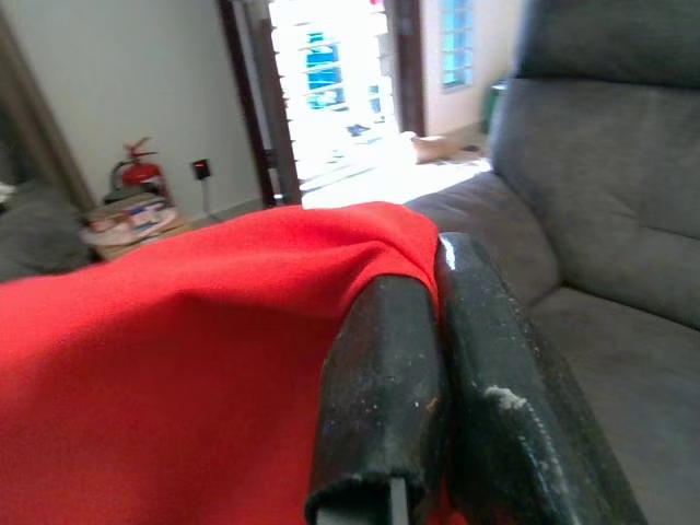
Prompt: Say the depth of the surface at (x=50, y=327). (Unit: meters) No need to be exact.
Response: 0.09 m

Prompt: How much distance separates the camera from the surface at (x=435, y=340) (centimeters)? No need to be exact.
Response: 6 cm

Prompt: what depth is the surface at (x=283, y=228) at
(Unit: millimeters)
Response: 87 mm

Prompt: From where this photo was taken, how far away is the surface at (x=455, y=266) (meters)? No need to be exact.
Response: 0.07 m

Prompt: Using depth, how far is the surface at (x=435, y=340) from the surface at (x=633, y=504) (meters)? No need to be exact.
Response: 0.03 m

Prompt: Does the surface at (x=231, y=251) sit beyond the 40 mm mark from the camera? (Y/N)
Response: Y

